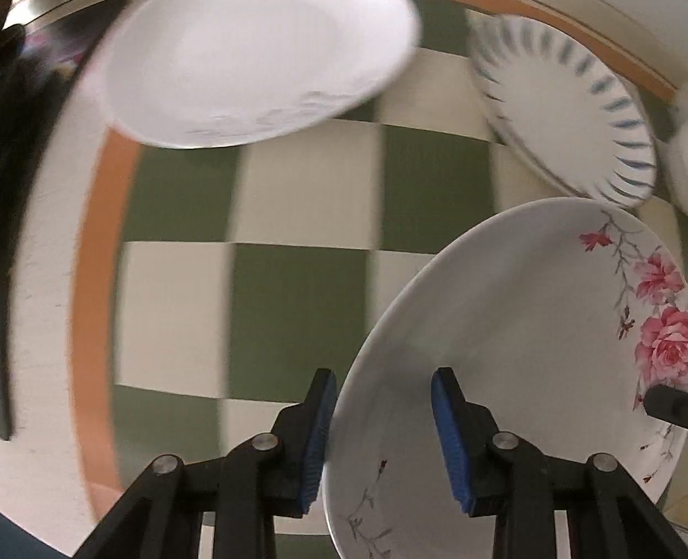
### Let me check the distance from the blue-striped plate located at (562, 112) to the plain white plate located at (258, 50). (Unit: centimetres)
26.4 centimeters

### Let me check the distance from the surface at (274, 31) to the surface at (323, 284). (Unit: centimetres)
21.1 centimeters

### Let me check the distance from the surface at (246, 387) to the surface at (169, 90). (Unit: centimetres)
21.6 centimeters

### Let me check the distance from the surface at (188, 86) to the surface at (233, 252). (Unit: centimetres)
14.1 centimeters

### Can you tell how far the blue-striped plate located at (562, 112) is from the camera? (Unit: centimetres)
23.1 centimeters

